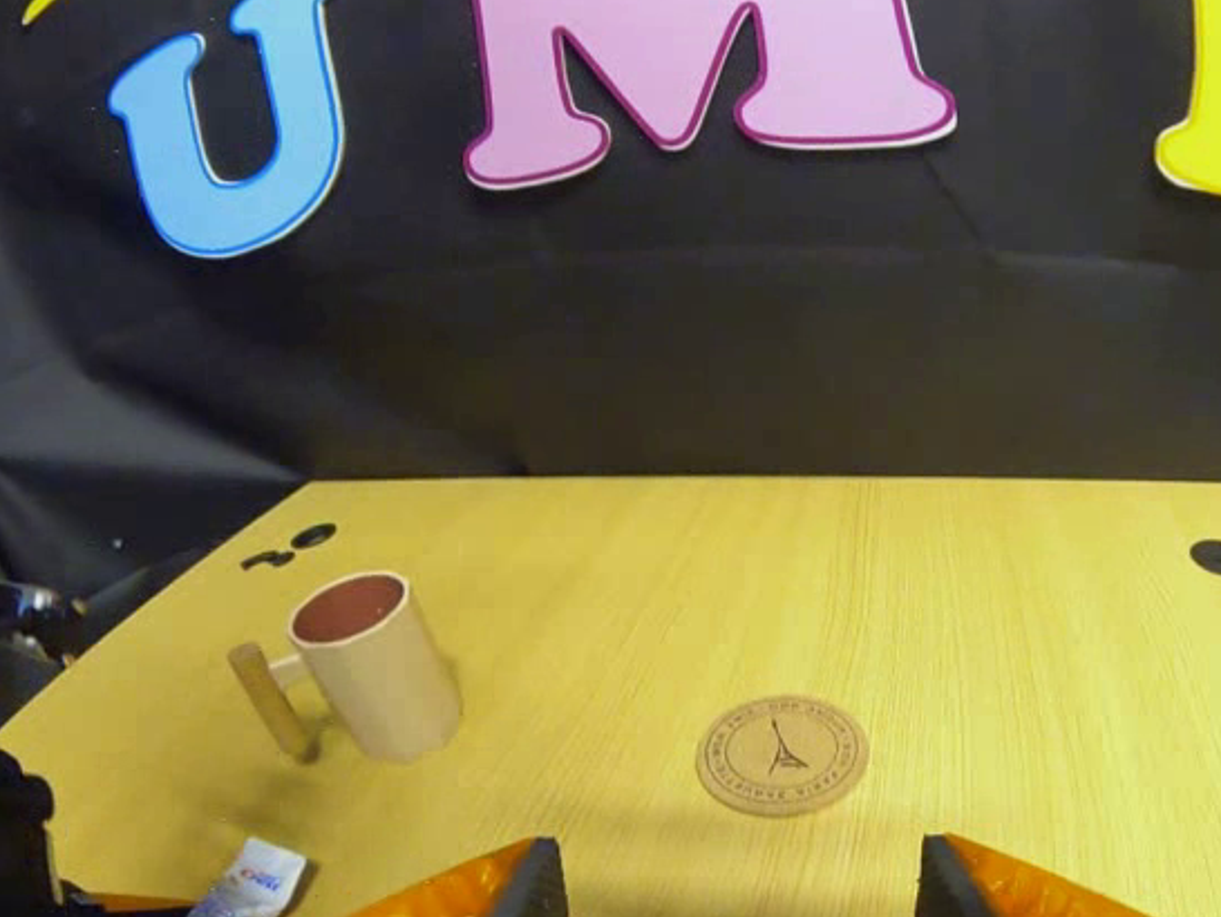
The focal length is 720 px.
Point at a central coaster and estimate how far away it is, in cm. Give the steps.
Location: (781, 757)
Opposite edges: (698, 757), (866, 757)
Size in pixels = 866 - 698 = 168 px
True size ≈ 8.4 cm
Distance from the camera = focal length * true size / size in pixels = 720 * 8.4 / 168 = 36.0 cm
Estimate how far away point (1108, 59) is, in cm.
33.8
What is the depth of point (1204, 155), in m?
0.363
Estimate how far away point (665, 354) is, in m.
0.578
